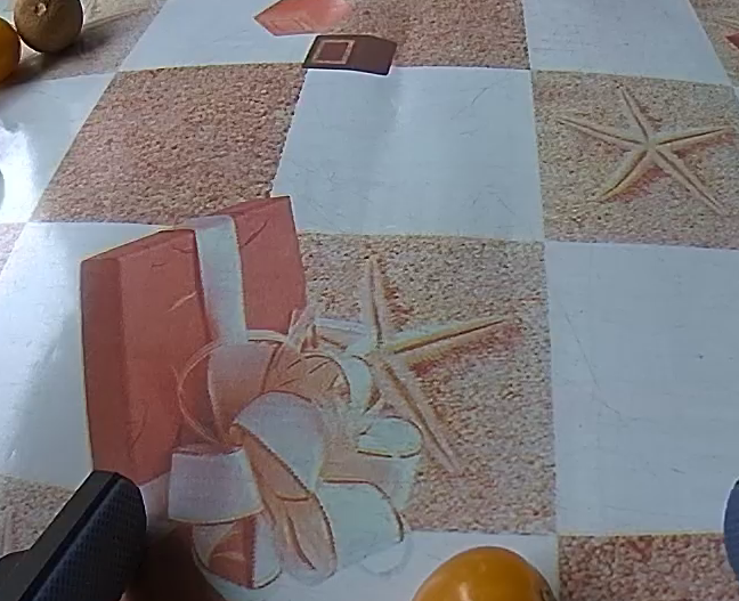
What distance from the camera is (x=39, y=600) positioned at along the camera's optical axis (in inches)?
3.01

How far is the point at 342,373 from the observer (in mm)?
135

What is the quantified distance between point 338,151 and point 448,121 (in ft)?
0.100

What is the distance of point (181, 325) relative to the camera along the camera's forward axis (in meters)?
0.144

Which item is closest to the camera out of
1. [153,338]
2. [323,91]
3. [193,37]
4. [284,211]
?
[153,338]

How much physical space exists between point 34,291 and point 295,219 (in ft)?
0.213

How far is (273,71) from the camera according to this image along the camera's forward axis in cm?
19.8

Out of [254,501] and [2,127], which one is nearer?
[254,501]

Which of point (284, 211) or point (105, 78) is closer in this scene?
point (284, 211)

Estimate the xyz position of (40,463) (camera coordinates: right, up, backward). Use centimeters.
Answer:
(-6.6, -3.2, -12.6)

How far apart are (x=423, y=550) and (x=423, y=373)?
35 millimetres

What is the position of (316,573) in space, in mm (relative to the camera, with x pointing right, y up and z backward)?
(-9, -45, -111)

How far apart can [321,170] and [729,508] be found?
12.0 cm

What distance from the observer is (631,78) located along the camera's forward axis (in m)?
0.187

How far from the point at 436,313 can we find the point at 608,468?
0.153ft

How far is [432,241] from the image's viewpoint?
154mm

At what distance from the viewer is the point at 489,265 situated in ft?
0.487

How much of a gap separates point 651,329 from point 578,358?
18 mm

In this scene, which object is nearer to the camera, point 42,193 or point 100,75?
point 42,193

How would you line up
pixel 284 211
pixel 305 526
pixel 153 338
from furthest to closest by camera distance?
pixel 284 211
pixel 153 338
pixel 305 526

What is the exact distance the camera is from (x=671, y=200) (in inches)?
6.15

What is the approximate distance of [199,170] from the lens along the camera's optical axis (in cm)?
17.4

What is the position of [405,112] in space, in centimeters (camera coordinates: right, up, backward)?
(0.9, 5.0, -18.3)
